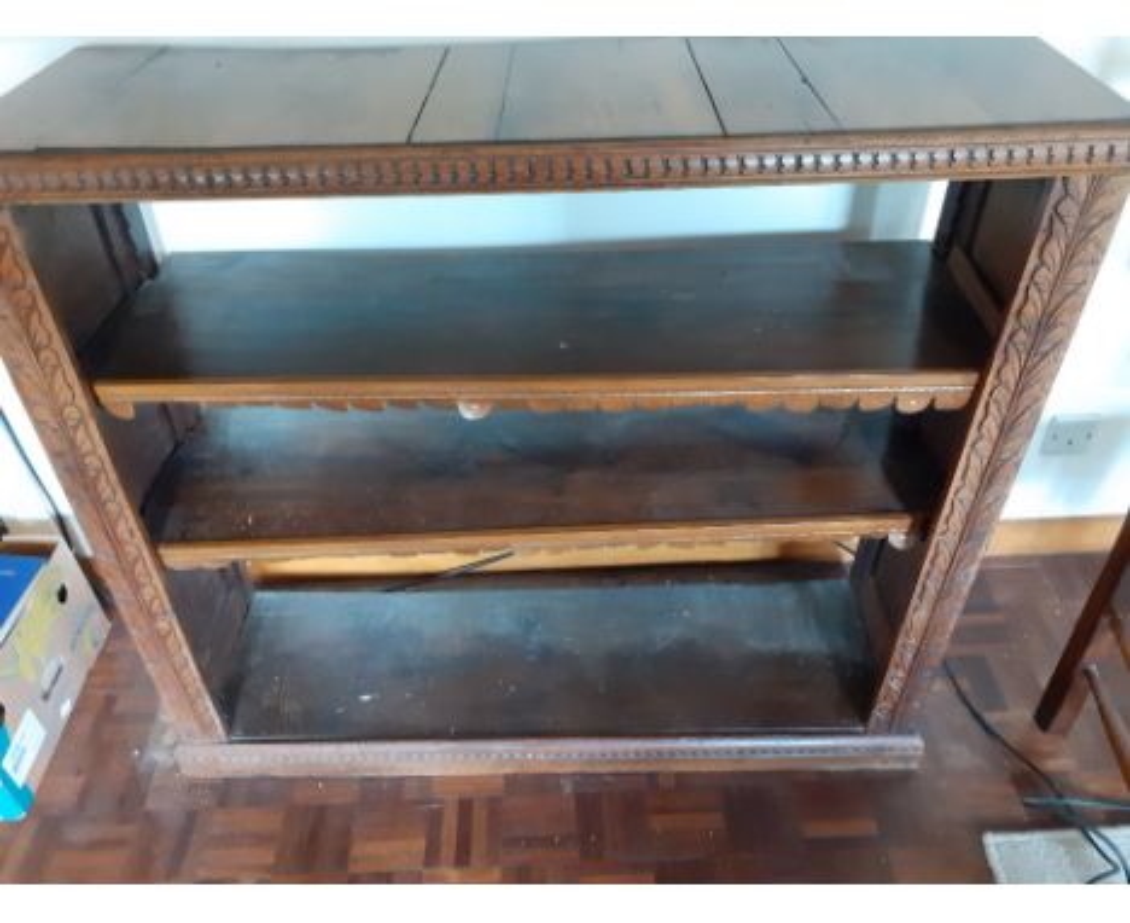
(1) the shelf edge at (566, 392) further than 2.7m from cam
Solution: nope
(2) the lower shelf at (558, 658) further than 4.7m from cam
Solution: nope
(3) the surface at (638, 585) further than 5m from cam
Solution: nope
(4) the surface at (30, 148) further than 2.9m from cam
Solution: nope
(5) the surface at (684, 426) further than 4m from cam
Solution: nope
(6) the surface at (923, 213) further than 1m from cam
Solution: yep
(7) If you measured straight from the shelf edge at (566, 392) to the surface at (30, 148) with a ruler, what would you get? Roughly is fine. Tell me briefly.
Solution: Just about 0.7m.
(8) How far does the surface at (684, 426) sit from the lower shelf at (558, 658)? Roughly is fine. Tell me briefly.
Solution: It's about 0.5m.
